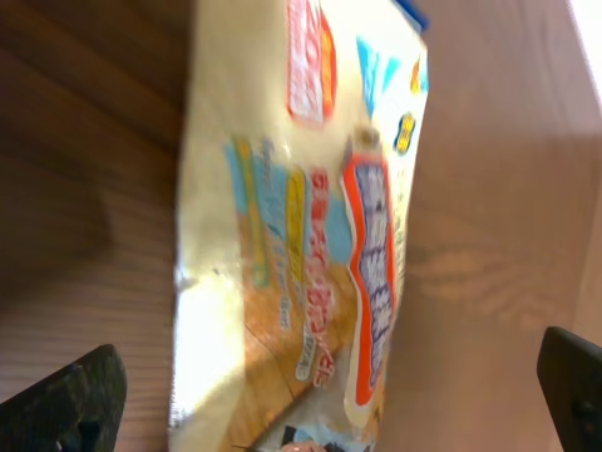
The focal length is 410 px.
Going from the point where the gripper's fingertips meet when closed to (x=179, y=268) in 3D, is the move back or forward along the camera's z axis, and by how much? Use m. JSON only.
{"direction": "forward", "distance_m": 0.051}

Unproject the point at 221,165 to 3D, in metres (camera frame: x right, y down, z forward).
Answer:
(-0.028, -0.022, 0.146)

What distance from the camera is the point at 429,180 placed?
0.866ft

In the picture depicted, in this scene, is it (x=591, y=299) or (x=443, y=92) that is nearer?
(x=443, y=92)

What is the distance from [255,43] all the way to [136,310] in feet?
0.329

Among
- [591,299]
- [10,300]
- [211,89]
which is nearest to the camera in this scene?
[10,300]

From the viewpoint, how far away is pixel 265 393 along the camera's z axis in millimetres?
166

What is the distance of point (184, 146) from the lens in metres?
0.144

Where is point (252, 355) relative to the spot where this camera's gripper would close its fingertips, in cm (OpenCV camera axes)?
(-2.3, 1.7, 6.7)

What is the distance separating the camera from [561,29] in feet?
1.407

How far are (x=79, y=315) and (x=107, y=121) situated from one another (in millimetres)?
60

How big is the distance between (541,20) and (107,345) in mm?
460

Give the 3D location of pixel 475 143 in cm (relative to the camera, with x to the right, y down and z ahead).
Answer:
(13.5, -6.3, 30.7)

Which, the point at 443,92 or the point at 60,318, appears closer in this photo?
the point at 60,318

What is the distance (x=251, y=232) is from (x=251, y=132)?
37 mm

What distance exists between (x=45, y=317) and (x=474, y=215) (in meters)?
0.293

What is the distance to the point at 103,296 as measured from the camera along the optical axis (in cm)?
13.1

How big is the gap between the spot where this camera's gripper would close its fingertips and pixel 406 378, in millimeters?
199

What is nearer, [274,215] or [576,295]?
[274,215]

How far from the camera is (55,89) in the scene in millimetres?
116

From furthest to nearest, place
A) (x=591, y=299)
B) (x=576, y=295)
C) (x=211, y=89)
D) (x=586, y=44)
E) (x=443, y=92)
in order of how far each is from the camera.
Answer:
(x=591, y=299) → (x=576, y=295) → (x=586, y=44) → (x=443, y=92) → (x=211, y=89)

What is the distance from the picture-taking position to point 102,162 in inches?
5.00

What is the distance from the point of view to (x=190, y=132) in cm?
14.3

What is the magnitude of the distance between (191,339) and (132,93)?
0.087 metres

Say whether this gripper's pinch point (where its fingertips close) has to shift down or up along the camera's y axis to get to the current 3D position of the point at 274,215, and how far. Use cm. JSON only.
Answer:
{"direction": "up", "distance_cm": 3.8}

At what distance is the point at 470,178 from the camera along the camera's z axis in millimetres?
306

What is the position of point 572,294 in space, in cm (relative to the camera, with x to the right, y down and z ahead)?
(41.1, 10.4, 59.3)
